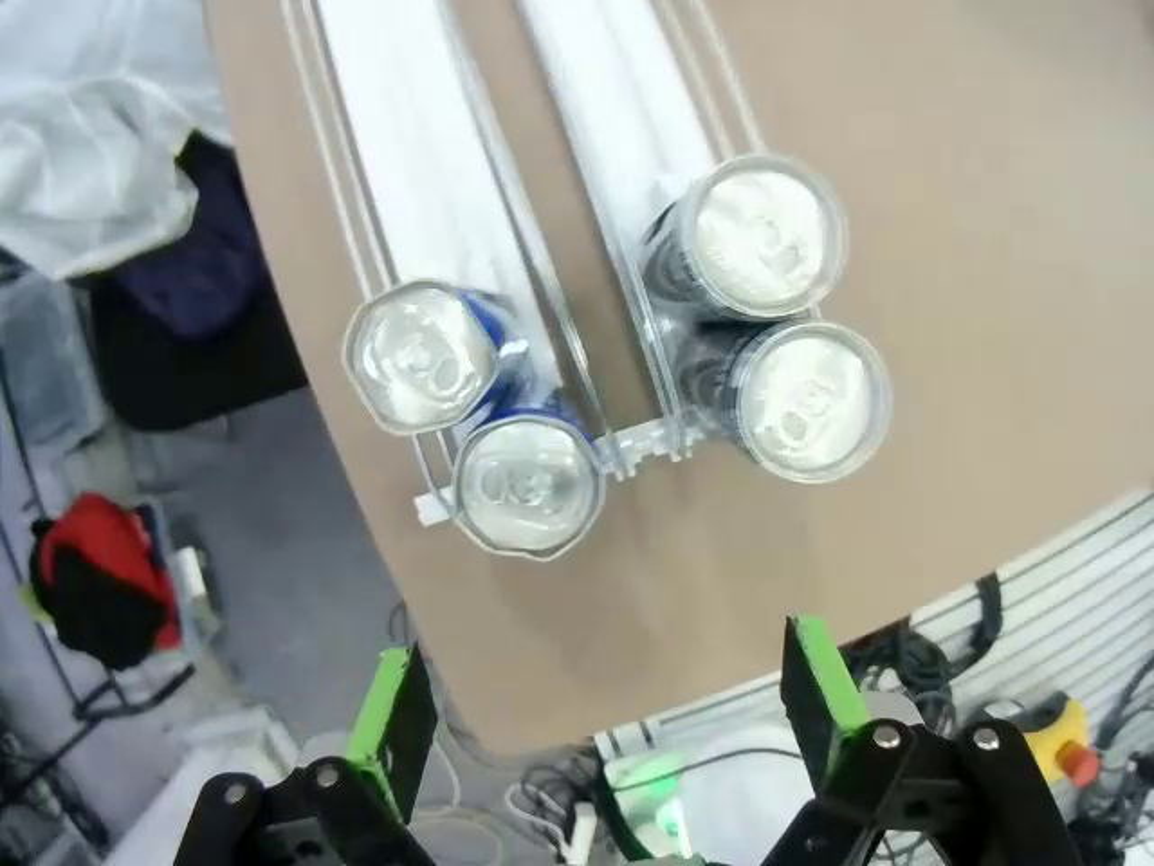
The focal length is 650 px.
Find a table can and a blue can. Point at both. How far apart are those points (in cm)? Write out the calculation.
Table can: at (751, 248), depth ≈ 19.9 cm
Blue can: at (435, 350), depth ≈ 20.4 cm
Difference across the image ≈ 10.7 cm
Depth difference = 20.4 - 19.9 = 0.5 cm
Straight-line distance = √(difference across the image² + depth difference²) = √(10.7² + 0.5²) = 10.7 cm
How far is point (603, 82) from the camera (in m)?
0.32
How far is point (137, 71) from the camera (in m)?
0.50
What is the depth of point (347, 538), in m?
1.31
